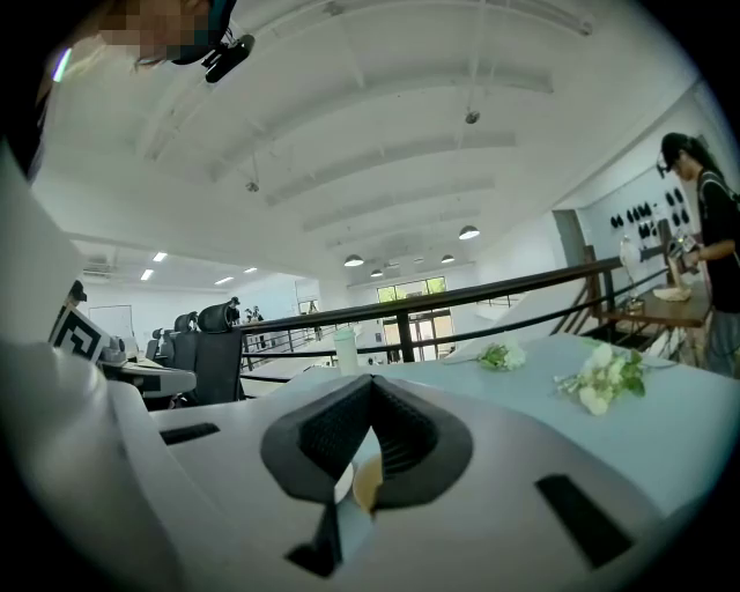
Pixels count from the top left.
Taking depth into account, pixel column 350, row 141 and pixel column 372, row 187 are 4.3 ft apart.
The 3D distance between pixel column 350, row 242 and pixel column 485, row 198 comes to 13.7 ft.
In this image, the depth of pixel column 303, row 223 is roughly 15.2 ft.
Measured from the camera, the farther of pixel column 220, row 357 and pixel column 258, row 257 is pixel column 258, row 257.
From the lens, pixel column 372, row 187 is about 12.1 ft away.
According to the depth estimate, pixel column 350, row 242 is 17.9 ft from the camera.
